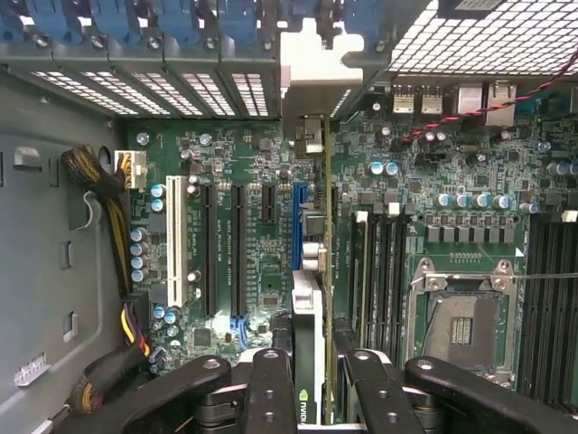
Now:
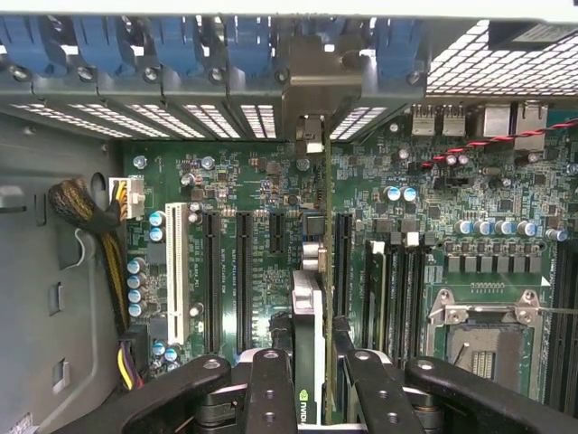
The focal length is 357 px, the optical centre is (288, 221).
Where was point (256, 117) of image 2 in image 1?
[248, 93]
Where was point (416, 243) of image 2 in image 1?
[397, 212]
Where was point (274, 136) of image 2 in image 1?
[266, 113]
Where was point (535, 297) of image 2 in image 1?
[509, 266]
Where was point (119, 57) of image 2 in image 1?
[127, 26]
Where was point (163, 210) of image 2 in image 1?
[163, 182]
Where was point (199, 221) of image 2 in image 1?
[197, 193]
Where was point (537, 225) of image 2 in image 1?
[511, 199]
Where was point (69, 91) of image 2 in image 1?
[83, 57]
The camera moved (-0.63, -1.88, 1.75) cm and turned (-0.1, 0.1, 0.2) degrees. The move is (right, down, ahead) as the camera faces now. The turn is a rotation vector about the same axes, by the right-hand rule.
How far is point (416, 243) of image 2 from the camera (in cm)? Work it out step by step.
In image 1: (397, 212)
Lens distortion: small
Corrected for the turn = (397, 212) rotated by (0.1, -0.1, -0.2) degrees = (396, 211)
Disparity in y = 211 - 243 = -32 px
Pixels from centre = 211 - 221 = -10 px
Depth = (focal length · move down - pixels from centre · move ahead) / disparity = (357 · (-1.88) - (-10) · 1.75) / (-32) = (-671.16 - (-17.5)) / (-32) = -653.66 / (-32) = 20.4 cm
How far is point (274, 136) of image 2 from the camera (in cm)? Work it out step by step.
In image 1: (266, 113)
Lens distortion: small
Corrected for the turn = (266, 113) rotated by (0.1, -0.1, -0.2) degrees = (265, 112)
Disparity in y = 112 - 136 = -24 px
Pixels from centre = 112 - 221 = -109 px
Depth = (focal length · move down - pixels from centre · move ahead) / disparity = (357 · (-1.88) - (-109) · 1.75) / (-24) = (-671.16 - (-190.75)) / (-24) = -480.41 / (-24) = 20.0 cm
